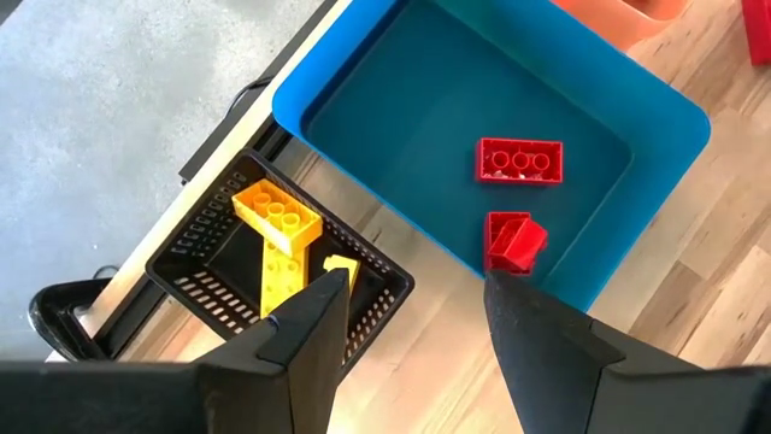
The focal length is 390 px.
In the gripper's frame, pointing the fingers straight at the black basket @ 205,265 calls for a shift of 15.8 centimetres to the left and 8.6 centimetres down.
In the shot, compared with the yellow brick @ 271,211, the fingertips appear lower.
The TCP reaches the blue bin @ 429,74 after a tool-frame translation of 2.4 centimetres to the right, 6.0 centimetres up and 26.1 centimetres forward.
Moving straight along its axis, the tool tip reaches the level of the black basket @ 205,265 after 18.5 centimetres.
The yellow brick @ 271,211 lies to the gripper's left.
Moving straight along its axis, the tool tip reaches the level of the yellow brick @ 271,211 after 18.2 centimetres.
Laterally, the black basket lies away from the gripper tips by 15.8 centimetres to the left.
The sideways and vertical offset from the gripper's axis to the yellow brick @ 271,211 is 9.9 centimetres to the left and 3.9 centimetres down.
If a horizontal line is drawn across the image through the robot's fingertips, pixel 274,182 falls above it.
